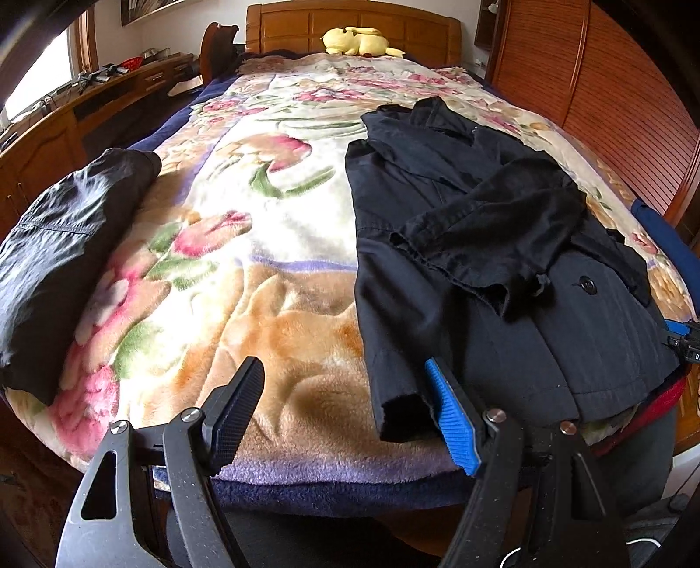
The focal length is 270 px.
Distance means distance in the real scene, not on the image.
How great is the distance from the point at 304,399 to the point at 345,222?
17.5cm

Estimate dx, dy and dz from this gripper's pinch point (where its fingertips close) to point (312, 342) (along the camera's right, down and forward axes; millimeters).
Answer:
(-17, -8, 13)

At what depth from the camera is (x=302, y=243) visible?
0.744 ft

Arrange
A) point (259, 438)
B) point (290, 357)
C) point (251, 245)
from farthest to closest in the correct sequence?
point (251, 245)
point (290, 357)
point (259, 438)

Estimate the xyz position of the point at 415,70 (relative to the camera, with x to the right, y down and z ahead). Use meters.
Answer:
(0.368, -1.146, 0.990)

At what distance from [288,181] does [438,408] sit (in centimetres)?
28.9

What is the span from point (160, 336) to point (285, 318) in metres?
0.091

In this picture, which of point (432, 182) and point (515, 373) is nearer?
point (515, 373)

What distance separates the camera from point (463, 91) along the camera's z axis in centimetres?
80.8

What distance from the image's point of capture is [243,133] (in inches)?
15.86

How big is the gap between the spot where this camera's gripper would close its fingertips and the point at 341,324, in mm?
33

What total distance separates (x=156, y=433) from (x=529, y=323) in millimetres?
211

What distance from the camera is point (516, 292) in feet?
0.508

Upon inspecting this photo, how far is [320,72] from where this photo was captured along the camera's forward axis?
0.865m

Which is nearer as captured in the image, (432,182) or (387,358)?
(387,358)

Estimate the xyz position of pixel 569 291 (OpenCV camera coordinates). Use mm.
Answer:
(211, -2, 185)

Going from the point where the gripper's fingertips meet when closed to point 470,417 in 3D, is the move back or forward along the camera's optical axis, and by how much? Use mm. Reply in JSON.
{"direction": "back", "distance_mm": 59}

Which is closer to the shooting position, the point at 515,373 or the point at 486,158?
the point at 515,373

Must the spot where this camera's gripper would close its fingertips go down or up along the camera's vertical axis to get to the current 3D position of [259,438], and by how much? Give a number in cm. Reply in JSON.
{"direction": "down", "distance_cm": 3.5}

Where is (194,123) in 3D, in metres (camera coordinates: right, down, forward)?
(-0.357, -0.405, 0.475)

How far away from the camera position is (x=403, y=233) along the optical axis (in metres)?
0.189

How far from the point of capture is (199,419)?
6.7 centimetres

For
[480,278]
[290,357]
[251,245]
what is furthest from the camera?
[251,245]

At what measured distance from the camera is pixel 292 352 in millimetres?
137

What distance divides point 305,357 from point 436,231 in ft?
0.448

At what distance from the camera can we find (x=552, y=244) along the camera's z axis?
225 mm

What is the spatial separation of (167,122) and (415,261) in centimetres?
76.5
